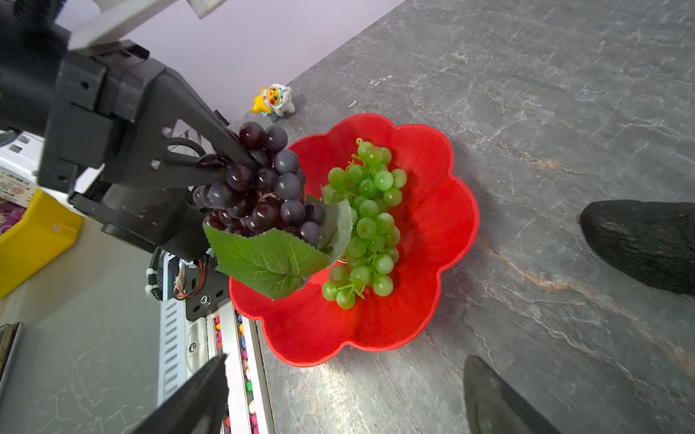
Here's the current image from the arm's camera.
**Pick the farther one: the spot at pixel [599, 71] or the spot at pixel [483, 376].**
spot at pixel [599, 71]

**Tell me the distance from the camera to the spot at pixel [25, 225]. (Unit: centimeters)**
47

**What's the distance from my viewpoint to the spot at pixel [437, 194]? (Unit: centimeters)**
27

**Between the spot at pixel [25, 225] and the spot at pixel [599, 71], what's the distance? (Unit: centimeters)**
87

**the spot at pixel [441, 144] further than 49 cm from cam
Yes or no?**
No

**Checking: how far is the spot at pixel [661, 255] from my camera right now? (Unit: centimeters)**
17

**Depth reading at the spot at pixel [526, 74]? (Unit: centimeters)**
33

